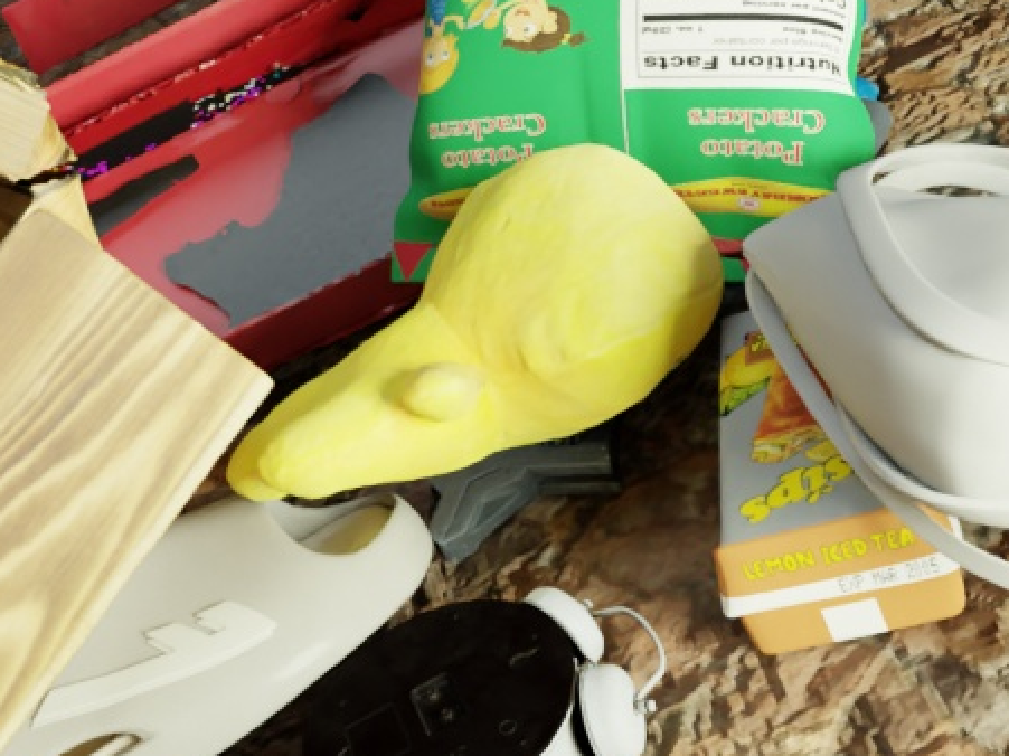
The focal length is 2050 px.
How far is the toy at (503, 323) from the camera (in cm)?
73.0
